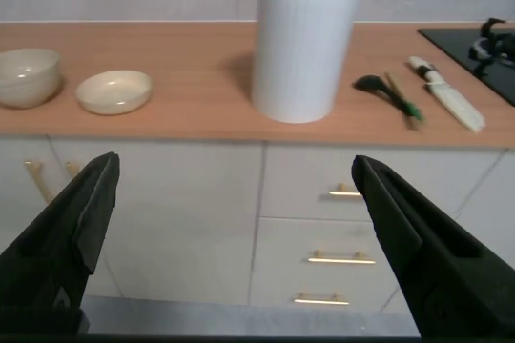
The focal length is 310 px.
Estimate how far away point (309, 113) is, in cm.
48.8
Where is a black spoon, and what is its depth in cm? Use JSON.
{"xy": [373, 85], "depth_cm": 57.1}
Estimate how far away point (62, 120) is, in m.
0.518
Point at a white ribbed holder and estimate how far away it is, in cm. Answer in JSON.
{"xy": [300, 57], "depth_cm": 43.1}
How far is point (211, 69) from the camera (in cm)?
66.3
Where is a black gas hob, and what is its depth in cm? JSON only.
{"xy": [493, 48], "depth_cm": 70.3}
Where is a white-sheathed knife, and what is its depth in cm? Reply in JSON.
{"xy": [444, 90], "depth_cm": 56.1}
